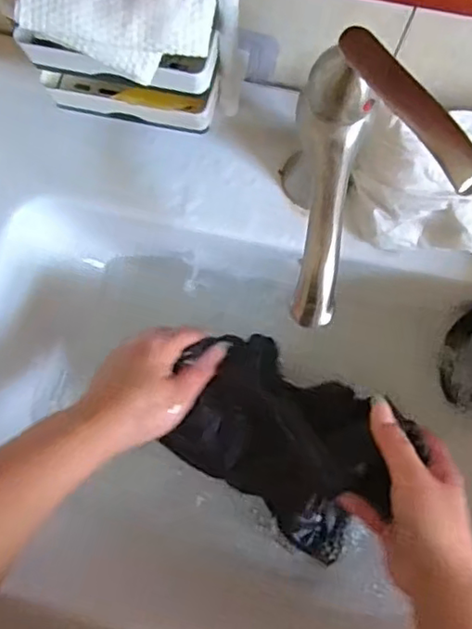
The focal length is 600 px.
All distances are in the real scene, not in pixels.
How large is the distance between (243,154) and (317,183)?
0.145 m

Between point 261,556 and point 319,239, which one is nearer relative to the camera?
point 319,239

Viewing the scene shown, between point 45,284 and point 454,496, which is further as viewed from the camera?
point 45,284

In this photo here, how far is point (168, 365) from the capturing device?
440 mm

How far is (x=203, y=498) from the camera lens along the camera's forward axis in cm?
52.0

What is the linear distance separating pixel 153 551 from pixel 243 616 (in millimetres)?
91

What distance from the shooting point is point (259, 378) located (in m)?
0.472

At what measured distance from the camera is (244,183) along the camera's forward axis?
496 mm

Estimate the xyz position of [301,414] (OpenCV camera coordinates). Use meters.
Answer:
(0.050, 0.075, 0.456)

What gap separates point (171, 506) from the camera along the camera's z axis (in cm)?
51.4

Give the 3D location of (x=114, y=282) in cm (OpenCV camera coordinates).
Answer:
(-11.8, -3.1, 57.8)

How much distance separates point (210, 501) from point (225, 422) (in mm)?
97

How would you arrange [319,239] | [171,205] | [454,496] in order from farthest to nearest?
[171,205], [454,496], [319,239]

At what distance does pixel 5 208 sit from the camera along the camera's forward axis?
1.608 feet

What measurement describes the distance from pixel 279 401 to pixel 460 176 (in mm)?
223

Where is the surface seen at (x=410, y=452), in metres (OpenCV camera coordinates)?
(0.118, 0.093, 0.409)

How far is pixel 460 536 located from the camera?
38.5 cm

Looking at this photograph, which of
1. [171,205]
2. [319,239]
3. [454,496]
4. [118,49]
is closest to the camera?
[118,49]

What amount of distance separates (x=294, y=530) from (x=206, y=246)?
25.6 cm

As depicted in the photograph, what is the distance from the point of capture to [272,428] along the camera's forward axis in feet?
1.496

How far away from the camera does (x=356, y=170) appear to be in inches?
18.50

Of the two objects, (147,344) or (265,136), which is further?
(265,136)

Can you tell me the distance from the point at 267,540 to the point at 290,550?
21mm
